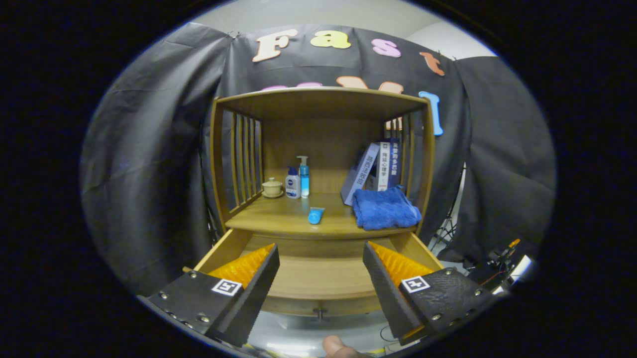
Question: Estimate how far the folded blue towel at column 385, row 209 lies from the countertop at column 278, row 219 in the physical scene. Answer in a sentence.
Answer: The real-world distance between the countertop at column 278, row 219 and the folded blue towel at column 385, row 209 is approximately 12in.

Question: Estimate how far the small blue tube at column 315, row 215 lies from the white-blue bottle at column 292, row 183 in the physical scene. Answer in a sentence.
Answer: The real-world distance between the white-blue bottle at column 292, row 183 and the small blue tube at column 315, row 215 is approximately 9in.

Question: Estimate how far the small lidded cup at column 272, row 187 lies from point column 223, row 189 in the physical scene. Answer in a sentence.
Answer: The real-world distance between point column 223, row 189 and the small lidded cup at column 272, row 187 is approximately 9in.

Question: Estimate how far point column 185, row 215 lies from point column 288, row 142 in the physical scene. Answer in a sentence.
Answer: The real-world distance between point column 288, row 142 and point column 185, row 215 is approximately 26in.

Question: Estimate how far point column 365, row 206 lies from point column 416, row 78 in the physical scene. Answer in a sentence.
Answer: The real-world distance between point column 416, row 78 and point column 365, row 206 is approximately 38in.

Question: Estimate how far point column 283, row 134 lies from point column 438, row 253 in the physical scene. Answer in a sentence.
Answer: The real-world distance between point column 438, row 253 and point column 283, row 134 is approximately 61in.

